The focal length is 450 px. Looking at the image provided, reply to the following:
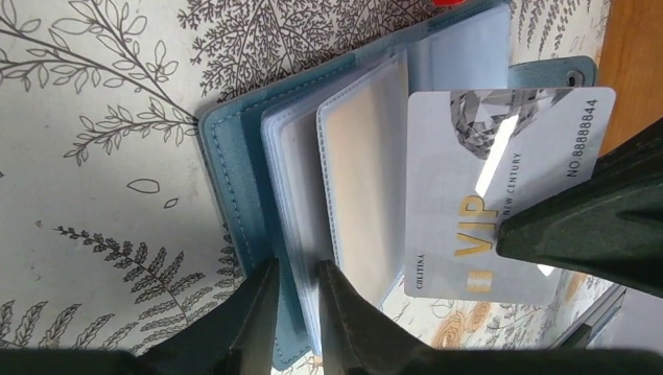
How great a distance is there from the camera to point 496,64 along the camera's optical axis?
0.200 meters

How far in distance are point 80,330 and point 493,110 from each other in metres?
0.127

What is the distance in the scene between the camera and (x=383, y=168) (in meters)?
0.161

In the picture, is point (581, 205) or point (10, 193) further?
point (581, 205)

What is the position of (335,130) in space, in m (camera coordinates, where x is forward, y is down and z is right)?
(0.133, -0.017, 0.001)

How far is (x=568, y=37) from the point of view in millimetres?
284

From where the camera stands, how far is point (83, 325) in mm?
110

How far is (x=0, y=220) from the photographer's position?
0.091 metres

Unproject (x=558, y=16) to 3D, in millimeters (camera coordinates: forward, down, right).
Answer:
(266, -97, 128)

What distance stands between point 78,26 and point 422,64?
0.115 m

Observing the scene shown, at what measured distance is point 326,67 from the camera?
0.144 m

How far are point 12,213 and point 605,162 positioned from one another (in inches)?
6.25

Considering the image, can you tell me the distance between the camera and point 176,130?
0.379 ft

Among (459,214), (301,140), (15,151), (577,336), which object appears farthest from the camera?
(577,336)

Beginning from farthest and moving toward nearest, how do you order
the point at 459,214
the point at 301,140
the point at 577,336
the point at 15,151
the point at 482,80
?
1. the point at 577,336
2. the point at 482,80
3. the point at 459,214
4. the point at 301,140
5. the point at 15,151

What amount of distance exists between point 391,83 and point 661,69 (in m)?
0.258

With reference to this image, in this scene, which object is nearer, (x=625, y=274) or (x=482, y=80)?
(x=625, y=274)

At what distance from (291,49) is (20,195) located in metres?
0.082

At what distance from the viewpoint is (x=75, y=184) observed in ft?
0.330

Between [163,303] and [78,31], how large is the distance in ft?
0.243

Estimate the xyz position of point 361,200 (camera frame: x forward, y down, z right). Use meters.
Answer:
(0.153, 0.004, 0.010)

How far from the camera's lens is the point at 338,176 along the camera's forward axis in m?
0.139

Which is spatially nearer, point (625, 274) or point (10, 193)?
point (10, 193)
